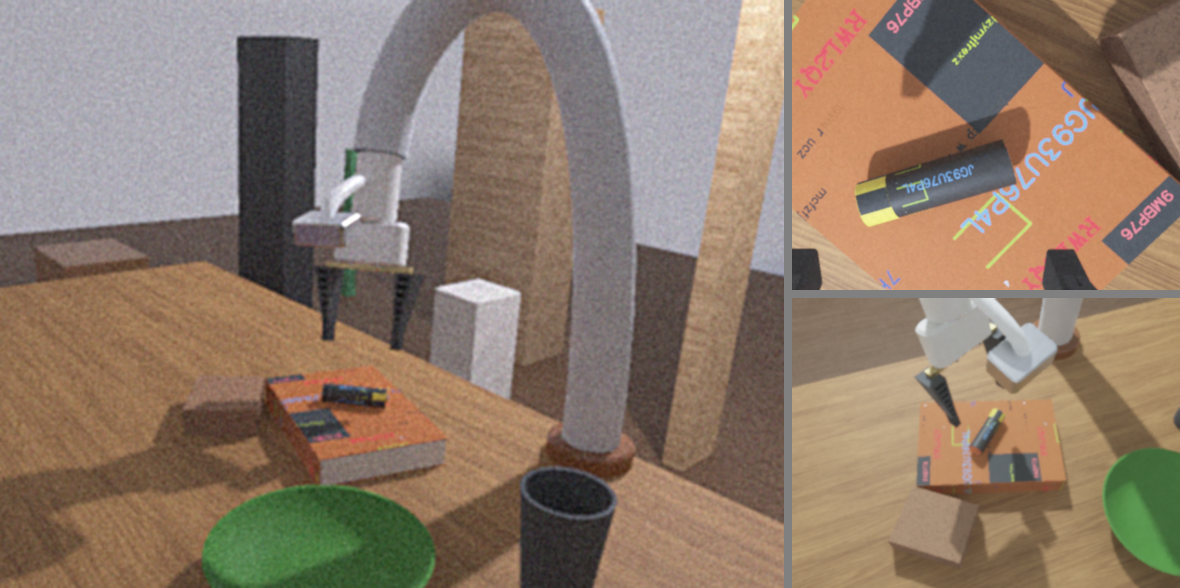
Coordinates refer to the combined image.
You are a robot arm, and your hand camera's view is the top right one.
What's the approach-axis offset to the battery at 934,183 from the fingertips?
0.045 m
